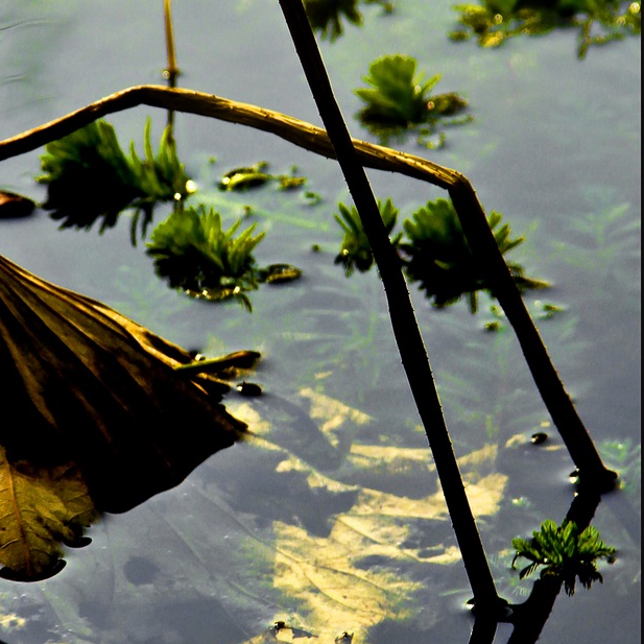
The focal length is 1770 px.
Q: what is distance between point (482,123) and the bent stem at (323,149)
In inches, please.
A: Best guess: 13 inches.
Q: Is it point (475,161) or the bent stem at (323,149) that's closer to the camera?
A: The bent stem at (323,149) is in front.
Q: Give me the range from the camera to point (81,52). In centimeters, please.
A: It's 125 centimeters away.
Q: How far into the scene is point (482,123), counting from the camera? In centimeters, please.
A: About 114 centimeters.
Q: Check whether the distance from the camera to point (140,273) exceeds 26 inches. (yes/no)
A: Yes.
